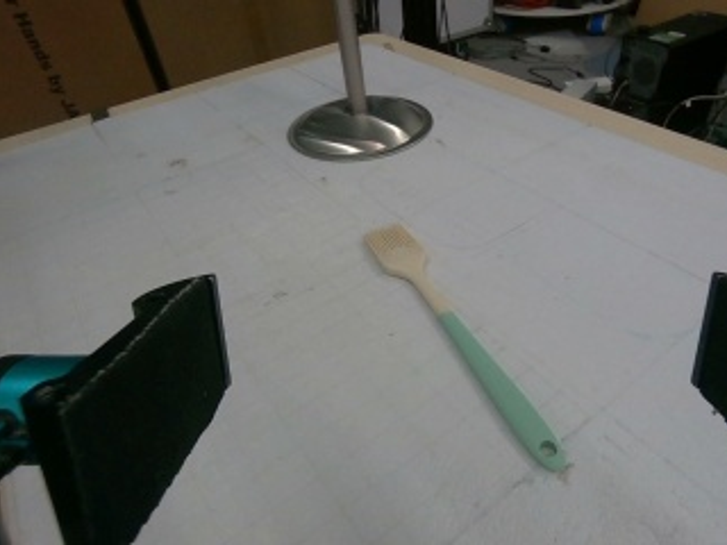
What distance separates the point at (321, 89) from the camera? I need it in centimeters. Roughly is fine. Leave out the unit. 60
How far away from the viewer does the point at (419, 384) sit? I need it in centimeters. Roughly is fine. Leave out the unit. 26
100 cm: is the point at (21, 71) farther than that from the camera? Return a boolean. True
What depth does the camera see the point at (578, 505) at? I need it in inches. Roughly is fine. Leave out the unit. 8
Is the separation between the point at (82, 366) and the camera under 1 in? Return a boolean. False
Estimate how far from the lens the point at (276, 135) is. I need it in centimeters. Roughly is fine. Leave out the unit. 52
